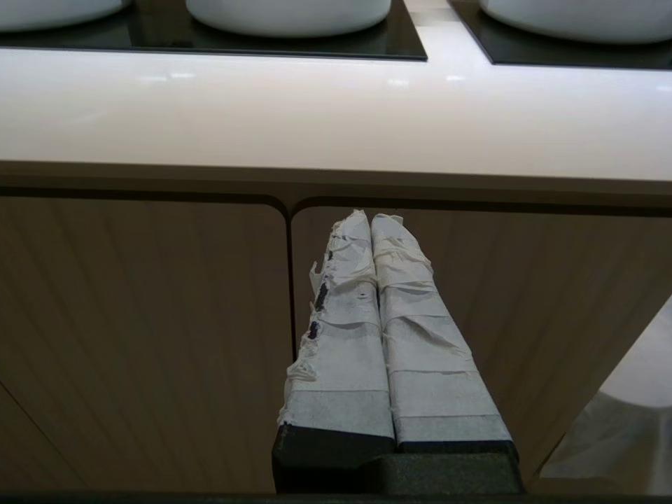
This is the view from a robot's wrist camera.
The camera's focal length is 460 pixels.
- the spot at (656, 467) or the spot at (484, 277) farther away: The spot at (656, 467)
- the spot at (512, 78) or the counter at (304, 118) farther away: The spot at (512, 78)
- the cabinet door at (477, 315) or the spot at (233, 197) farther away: The cabinet door at (477, 315)
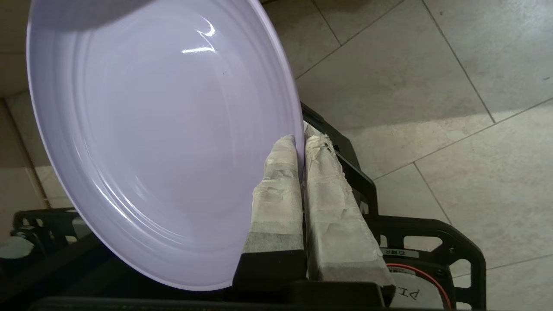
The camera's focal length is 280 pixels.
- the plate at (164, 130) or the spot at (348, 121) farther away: The spot at (348, 121)
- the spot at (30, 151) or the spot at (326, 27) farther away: The spot at (30, 151)
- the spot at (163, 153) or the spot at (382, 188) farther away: The spot at (382, 188)
